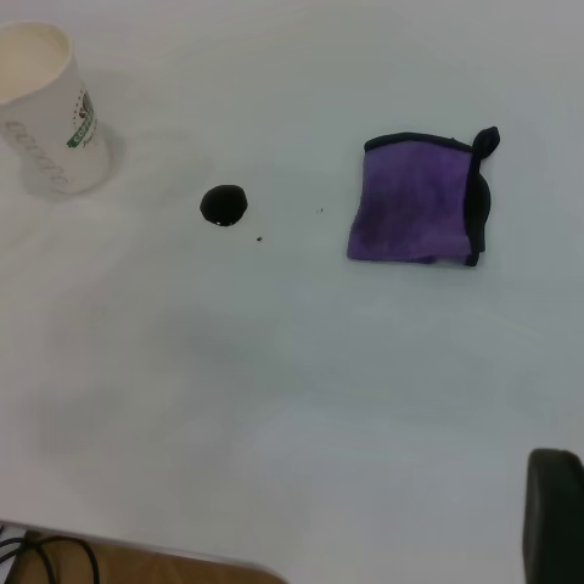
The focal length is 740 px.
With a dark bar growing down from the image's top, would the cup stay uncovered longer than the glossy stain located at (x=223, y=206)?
no
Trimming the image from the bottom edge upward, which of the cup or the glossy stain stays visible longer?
the cup
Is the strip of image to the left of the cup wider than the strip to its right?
no
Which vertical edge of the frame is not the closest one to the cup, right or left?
right
